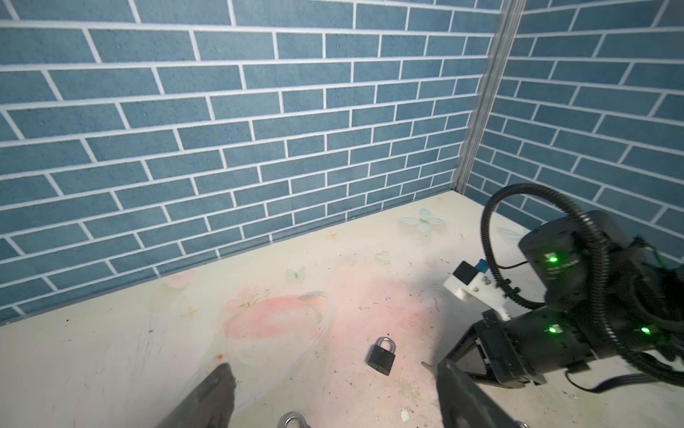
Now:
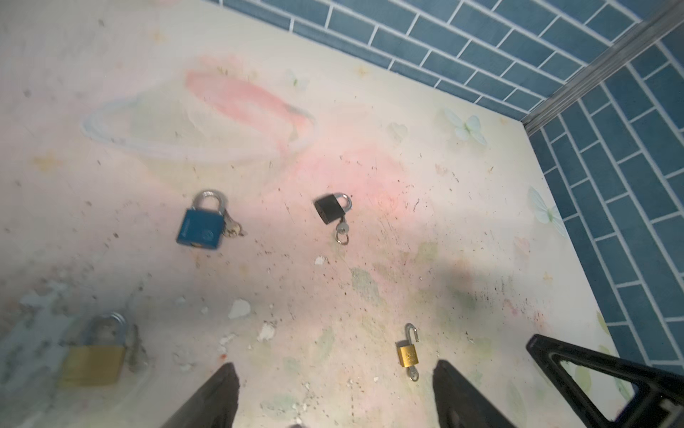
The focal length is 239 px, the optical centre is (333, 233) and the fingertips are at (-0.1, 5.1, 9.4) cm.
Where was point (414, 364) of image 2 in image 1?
out of view
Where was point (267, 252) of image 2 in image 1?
out of view
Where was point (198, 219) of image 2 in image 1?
out of view
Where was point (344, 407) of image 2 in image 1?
out of view
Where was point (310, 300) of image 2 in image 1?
out of view
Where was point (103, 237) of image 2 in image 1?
out of view
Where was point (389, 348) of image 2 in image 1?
out of view
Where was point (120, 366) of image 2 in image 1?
out of view
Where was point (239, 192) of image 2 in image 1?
[308, 397]
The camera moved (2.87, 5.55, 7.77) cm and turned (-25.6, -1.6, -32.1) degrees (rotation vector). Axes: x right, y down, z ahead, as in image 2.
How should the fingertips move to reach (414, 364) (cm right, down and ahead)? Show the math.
Same point in image 1: out of view, so can't triangulate
Estimated depth ≈ 27.4 cm
Right of the camera ≈ 9.3 cm
Down from the camera ≈ 13.9 cm
Offset = (right, down, depth) - fingertips = (9.3, 13.9, 27.4) - (-0.1, 5.1, 9.4) = (9.4, 8.8, 18.0) cm
Between the fingers? no
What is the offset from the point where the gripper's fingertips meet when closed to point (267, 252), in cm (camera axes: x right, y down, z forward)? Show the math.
Same point in image 1: out of view, so can't triangulate
Estimated depth ≈ 27.4 cm
Right of the camera ≈ -7.5 cm
Down from the camera ≈ 2.0 cm
Offset = (right, down, depth) - fingertips = (-7.5, 2.0, 27.4) - (-0.1, 5.1, 9.4) = (-7.4, -3.1, 18.0) cm
Between the fingers? no
